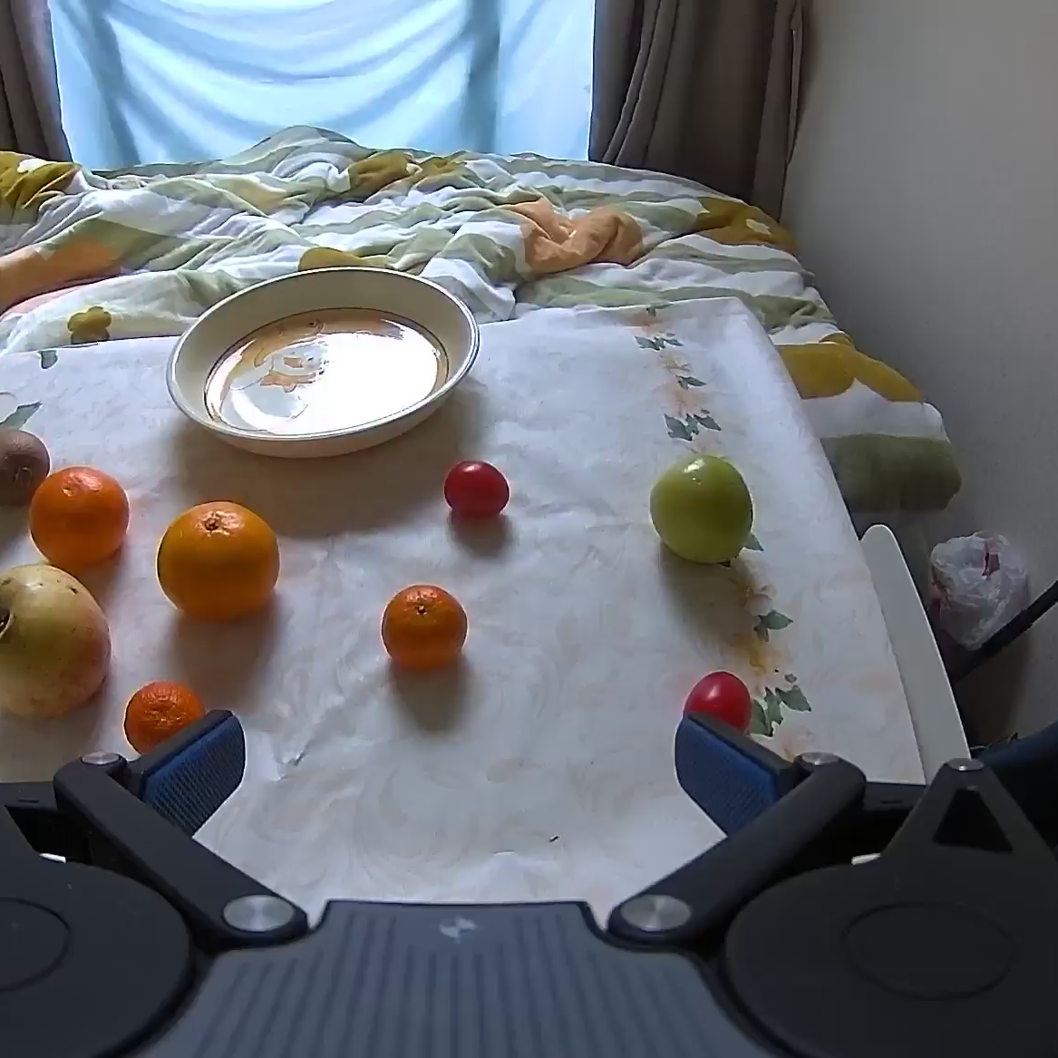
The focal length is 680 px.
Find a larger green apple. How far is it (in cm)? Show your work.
Pixel: (699, 497)
Edges: (701, 456), (701, 562)
Apparent size = 562 - 456 = 106 px
True size ≈ 5.2 cm
Distance = focal length · true size / apparent size = 680 · 5.2 / 106 = 33.4 cm
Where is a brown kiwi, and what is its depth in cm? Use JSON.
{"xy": [9, 464], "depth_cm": 33.6}
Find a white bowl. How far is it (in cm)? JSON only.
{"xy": [362, 354], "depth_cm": 43.8}
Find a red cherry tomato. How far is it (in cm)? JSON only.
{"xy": [719, 694], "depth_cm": 26.6}
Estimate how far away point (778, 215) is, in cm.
121.9
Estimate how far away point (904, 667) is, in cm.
27.5
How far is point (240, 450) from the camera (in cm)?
38.7
